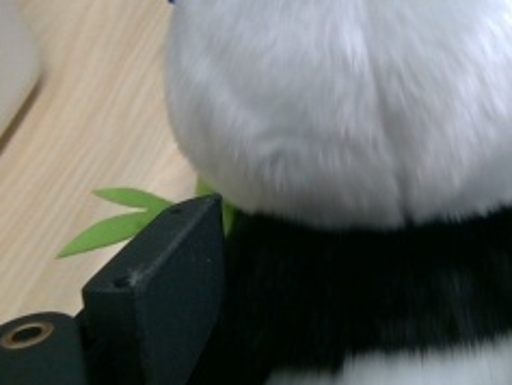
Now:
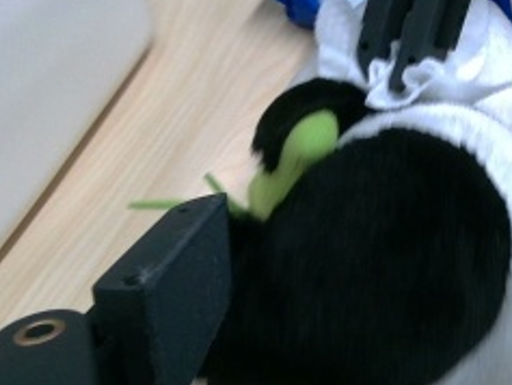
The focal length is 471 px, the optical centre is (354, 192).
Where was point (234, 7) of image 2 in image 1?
[148, 26]
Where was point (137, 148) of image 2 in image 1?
[23, 223]
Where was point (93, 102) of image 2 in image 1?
out of view
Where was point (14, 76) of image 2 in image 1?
out of view
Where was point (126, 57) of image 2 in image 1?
[5, 103]
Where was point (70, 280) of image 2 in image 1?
out of view
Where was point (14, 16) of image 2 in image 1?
out of view
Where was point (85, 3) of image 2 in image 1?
out of view
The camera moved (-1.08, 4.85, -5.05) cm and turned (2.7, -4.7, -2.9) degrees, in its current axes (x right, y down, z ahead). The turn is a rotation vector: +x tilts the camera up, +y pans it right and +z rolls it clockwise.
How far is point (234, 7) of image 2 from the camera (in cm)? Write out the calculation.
Same point in image 1: (148, 26)
Lens distortion: small
With the camera's turn undone = (148, 26) rotated by (-2.7, 4.7, 2.9) degrees = (203, 46)
Shift in y = 46 - 7 = 39 px
Pixels from centre = 46 - 192 = -146 px
Depth = (focal length × move down - pixels from centre × move ahead) / shift = (471 × 4.85 - (-146) × (-5.05)) / 39 = (2284.35 - 737.3) / 39 = 1547.05 / 39 = 39.7 cm
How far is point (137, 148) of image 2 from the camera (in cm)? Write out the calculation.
Same point in image 1: (23, 223)
Lens distortion: small
With the camera's turn undone = (23, 223) rotated by (-2.7, 4.7, 2.9) degrees = (75, 228)
Shift in y = 228 - 148 = 80 px
Pixels from centre = 228 - 192 = 36 px
Depth = (focal length × move down - pixels from centre × move ahead) / shift = (471 × 4.85 - 36 × (-5.05)) / 80 = (2284.35 - (-181.8)) / 80 = 2466.15 / 80 = 30.8 cm
